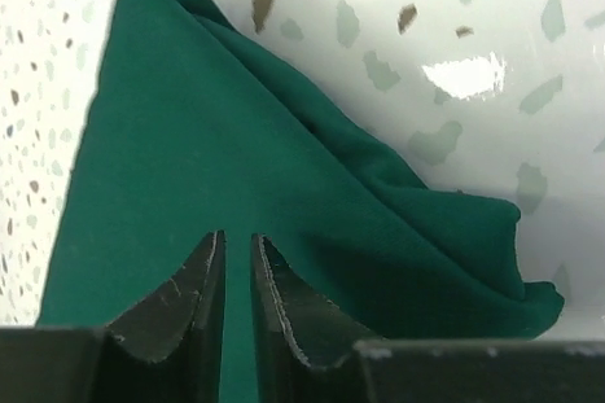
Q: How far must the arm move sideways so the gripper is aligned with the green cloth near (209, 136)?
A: left by 0.4 in
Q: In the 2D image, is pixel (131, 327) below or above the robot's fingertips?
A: below
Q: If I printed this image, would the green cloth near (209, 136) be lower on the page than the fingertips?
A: no
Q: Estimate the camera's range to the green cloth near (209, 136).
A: 7.2 in
